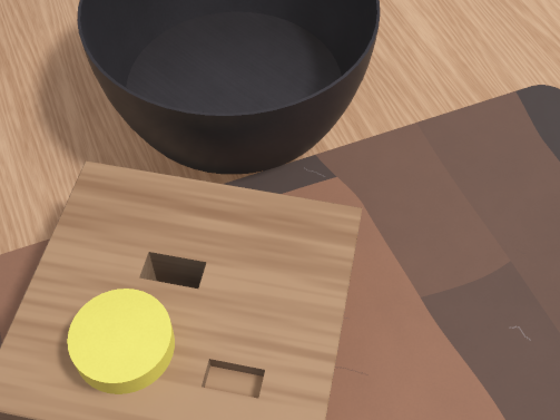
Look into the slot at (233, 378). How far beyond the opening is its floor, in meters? 0.006 meters
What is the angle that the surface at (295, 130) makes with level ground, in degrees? 81 deg
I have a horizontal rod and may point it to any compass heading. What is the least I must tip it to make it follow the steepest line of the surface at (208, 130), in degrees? 85 deg
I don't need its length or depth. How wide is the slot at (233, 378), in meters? 0.011 meters
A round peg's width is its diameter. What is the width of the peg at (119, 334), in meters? 0.035 meters
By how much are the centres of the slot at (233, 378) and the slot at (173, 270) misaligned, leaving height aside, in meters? 0.050 meters
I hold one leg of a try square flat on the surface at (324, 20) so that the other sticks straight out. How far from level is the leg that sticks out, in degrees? 20 deg
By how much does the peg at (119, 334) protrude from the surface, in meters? 0.010 meters
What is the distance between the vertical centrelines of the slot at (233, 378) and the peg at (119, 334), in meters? 0.041 meters
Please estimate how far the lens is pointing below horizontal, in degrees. 55 deg
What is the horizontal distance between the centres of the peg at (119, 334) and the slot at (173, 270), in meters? 0.035 meters
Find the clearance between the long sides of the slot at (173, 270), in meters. 0.012 meters
